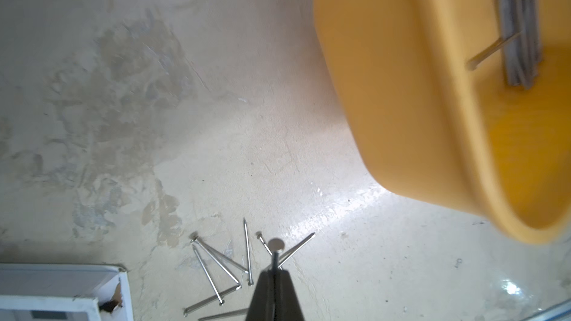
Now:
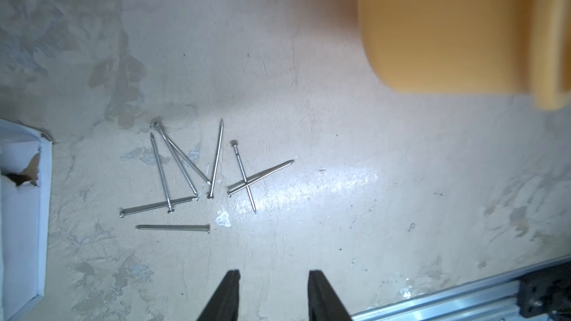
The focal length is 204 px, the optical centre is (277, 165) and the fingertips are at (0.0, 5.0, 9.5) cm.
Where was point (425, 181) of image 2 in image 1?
[457, 216]
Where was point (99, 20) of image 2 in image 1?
[140, 177]
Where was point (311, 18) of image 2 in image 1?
[295, 117]
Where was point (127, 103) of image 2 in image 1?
[170, 228]
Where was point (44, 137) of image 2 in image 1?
[121, 271]
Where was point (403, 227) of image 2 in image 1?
[449, 265]
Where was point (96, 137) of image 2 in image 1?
[155, 259]
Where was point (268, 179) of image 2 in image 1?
[297, 255]
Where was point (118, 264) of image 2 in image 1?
out of view
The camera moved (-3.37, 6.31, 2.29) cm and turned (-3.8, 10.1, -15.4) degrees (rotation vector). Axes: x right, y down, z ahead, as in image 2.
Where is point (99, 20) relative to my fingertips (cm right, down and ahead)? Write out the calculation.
Match in image 1: (140, 177)
Lens distortion: small, but non-square pixels can throw off triangulation
Estimated depth ≈ 16.1 cm
Right of the camera ≈ -14.1 cm
Down from the camera ≈ -10.8 cm
From the fingertips = (right, down, depth) - fingertips = (-14.1, -10.8, 16.1) - (0.0, 5.0, 9.5) = (-14.1, -15.8, 6.6) cm
Between the fingers? no
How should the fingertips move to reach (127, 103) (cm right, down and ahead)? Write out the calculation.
Match in image 1: (170, 228)
Lens distortion: small, but non-square pixels can throw off triangulation
Estimated depth ≈ 17.9 cm
Right of the camera ≈ -13.2 cm
Down from the camera ≈ -5.1 cm
From the fingertips = (right, down, depth) - fingertips = (-13.2, -5.1, 17.9) - (0.0, 5.0, 9.5) = (-13.2, -10.1, 8.4) cm
Between the fingers? no
